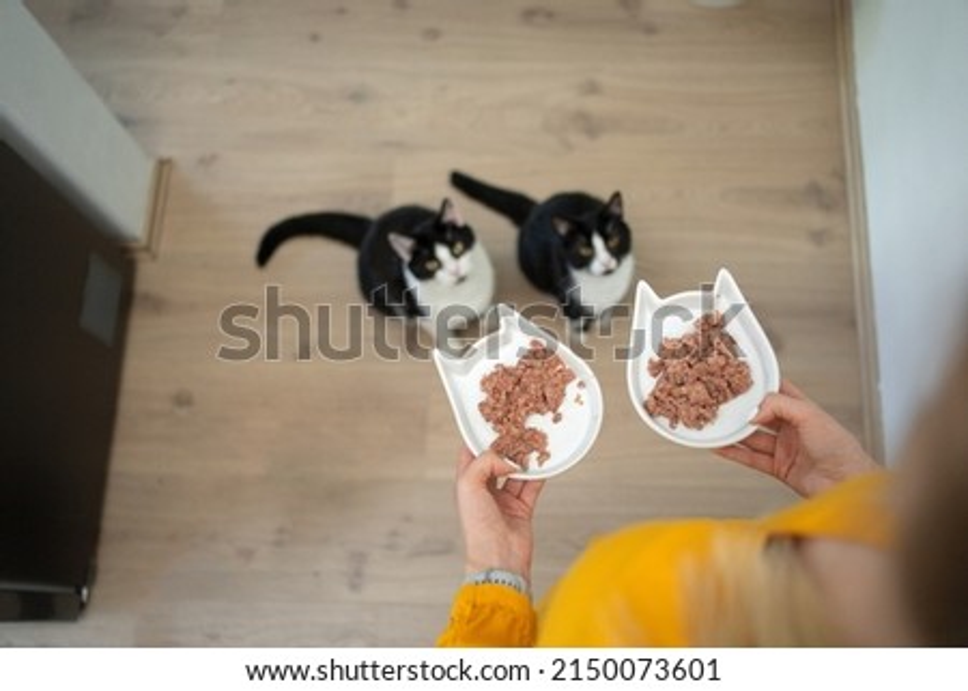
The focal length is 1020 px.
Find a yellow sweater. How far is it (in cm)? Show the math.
Location: (652, 573)
Opposite edges: (437, 642), (885, 500)
Size in the image = √((885 - 437)² + (642 - 500)²) = 470 px
Real size ≈ 34.7 cm
Depth = focal length · real size / size in the image = 1020 · 34.7 / 470 = 75.3 cm
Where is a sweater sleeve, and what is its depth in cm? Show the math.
Location: (489, 618)
Opposite edges: (448, 623), (536, 616)
Size in the image = √((536 - 448)² + (623 - 616)²) = 88 px
Real size ≈ 7.6 cm
Depth = focal length · real size / size in the image = 1020 · 7.6 / 88 = 88.1 cm
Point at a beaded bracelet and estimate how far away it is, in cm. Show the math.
Location: (500, 580)
Opposite edges: (467, 575), (530, 588)
Size in the image = √((530 - 467)² + (588 - 575)²) = 64 px
Real size ≈ 5.7 cm
Depth = focal length · real size / size in the image = 1020 · 5.7 / 64 = 90.8 cm
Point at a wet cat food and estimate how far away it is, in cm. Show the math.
Location: (523, 401)
Opposite edges: (506, 457), (541, 343)
Size in the image = √((541 - 506)² + (457 - 343)²) = 119 px
Real size ≈ 12.5 cm
Depth = focal length · real size / size in the image = 1020 · 12.5 / 119 = 107.1 cm
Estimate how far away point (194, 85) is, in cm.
141.8
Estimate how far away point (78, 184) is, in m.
1.179
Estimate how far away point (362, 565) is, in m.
1.209
